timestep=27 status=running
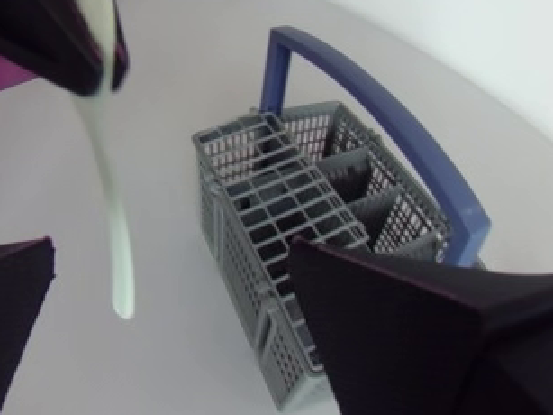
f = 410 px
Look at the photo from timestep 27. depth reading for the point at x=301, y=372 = 0.227 metres.
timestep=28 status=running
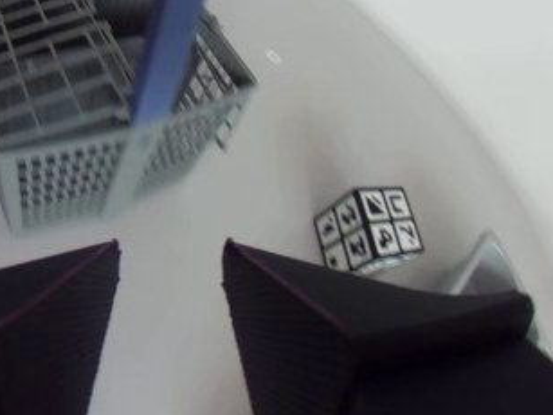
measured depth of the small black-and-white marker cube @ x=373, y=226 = 0.308 metres.
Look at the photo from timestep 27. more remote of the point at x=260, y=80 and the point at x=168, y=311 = The point at x=260, y=80.
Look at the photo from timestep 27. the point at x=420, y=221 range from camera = 0.306 metres.
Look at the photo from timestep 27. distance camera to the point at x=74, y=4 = 0.080 metres.
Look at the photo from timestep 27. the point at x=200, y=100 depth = 0.565 metres.
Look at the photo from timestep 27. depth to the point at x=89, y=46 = 0.080 metres.
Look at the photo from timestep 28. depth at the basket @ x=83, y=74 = 0.172 metres.
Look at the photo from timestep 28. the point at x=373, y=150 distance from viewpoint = 0.449 metres.
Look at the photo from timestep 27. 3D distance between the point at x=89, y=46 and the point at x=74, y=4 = 0.013 metres.
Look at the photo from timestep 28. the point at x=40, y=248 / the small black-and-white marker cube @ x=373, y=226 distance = 0.238 metres.
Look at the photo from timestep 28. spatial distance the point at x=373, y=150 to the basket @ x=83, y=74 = 0.342 metres.
